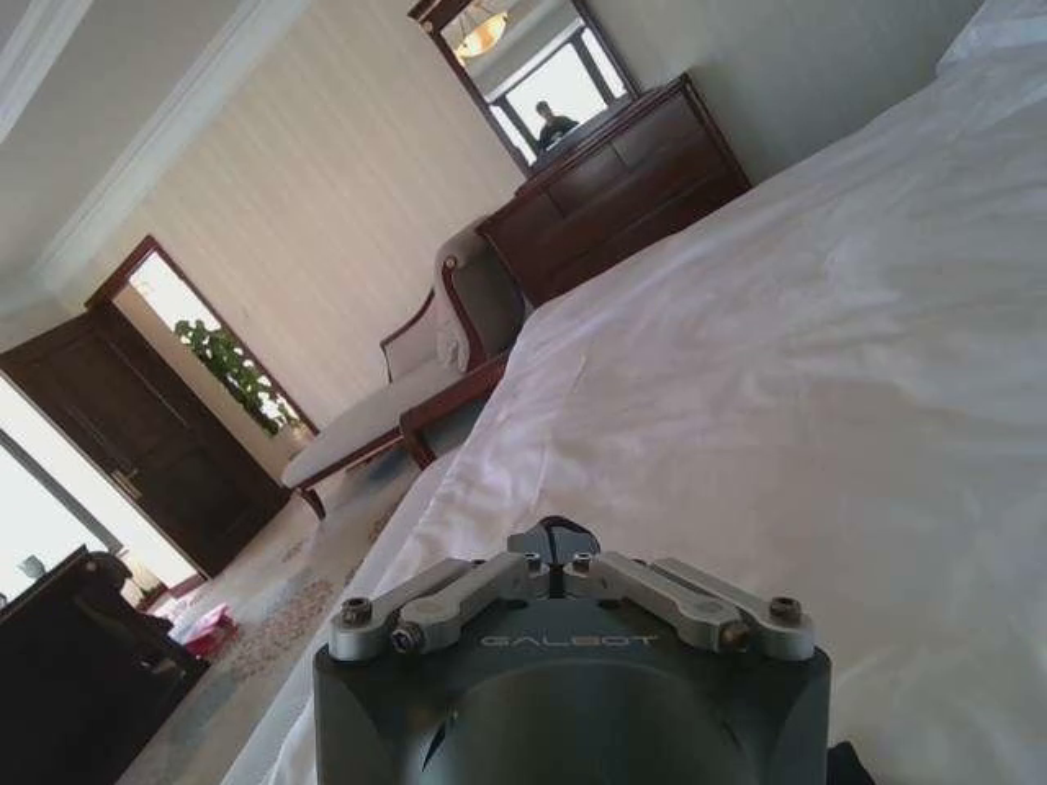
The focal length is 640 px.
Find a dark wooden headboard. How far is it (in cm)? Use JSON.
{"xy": [656, 170], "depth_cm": 276.6}
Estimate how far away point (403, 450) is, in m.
4.086
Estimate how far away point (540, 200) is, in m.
2.959
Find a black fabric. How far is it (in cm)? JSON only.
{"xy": [844, 759], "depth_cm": 28.3}
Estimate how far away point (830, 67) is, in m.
2.822
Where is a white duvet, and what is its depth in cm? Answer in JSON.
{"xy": [790, 401], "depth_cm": 58.4}
